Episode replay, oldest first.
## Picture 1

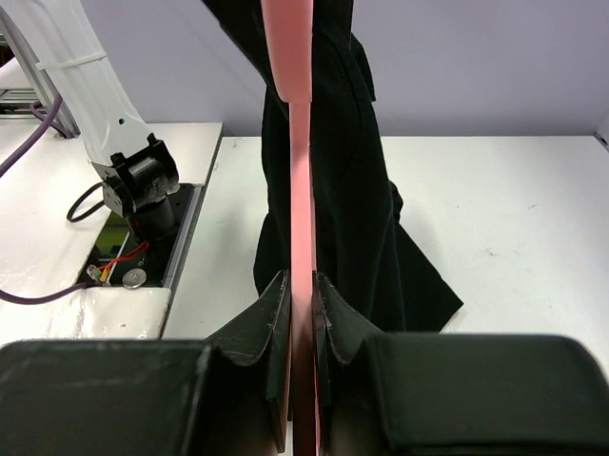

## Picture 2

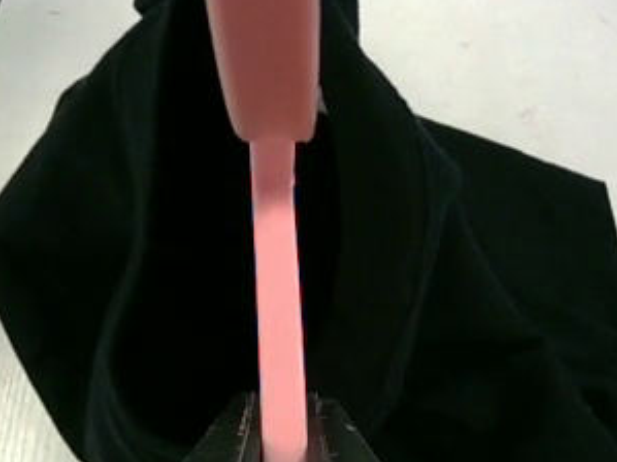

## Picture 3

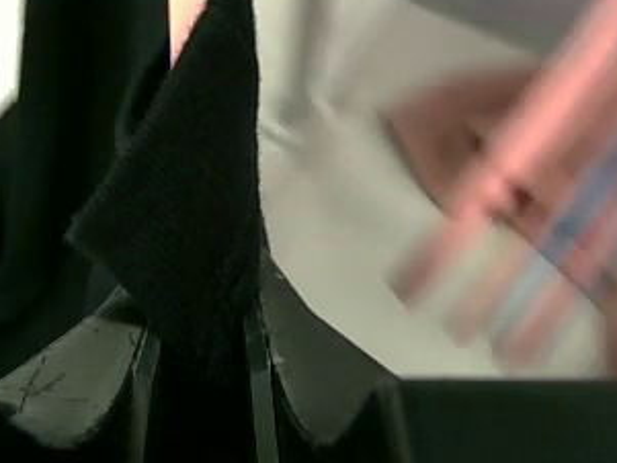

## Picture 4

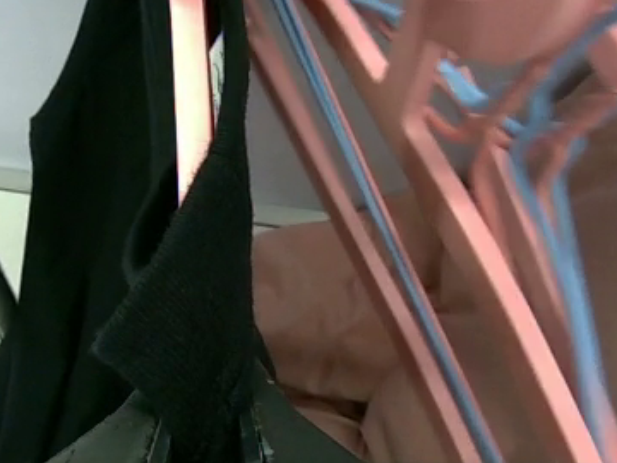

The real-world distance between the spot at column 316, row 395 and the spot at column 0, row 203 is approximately 32.9 centimetres.
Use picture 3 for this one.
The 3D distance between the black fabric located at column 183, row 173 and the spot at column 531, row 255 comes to 53.3 centimetres.
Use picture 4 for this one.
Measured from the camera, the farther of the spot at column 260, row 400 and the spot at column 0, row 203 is the spot at column 0, row 203.
